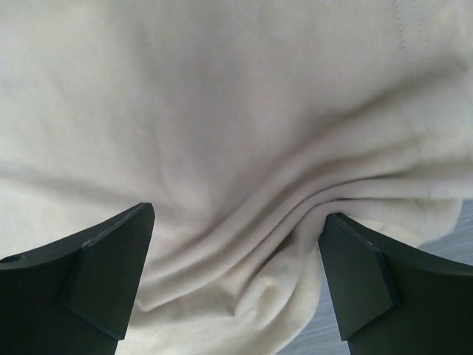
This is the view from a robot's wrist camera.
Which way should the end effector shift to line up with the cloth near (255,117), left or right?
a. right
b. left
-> a. right
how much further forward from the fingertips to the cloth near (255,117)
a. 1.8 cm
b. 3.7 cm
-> b. 3.7 cm
